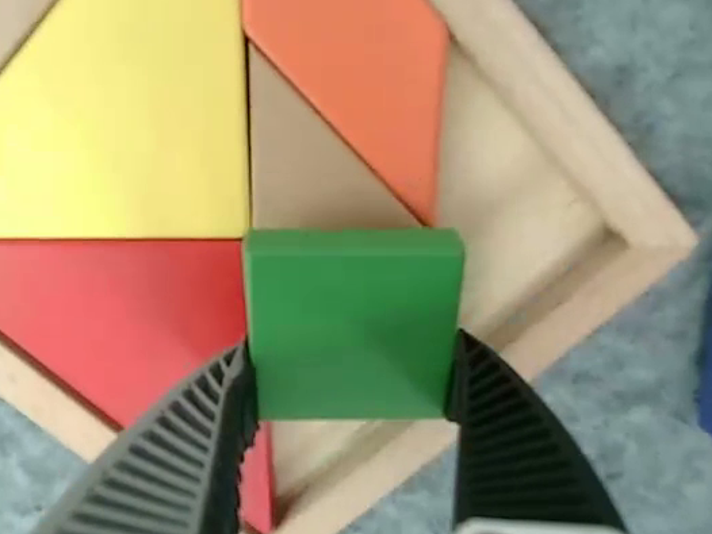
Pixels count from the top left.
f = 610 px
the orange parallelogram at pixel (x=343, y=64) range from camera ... 105 millimeters.
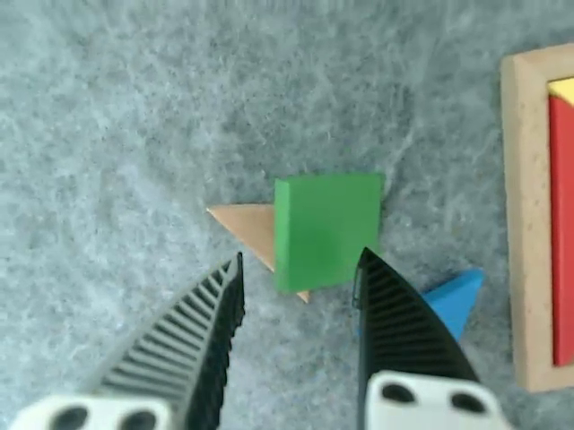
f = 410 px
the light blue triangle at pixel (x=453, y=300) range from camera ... 134 millimeters.
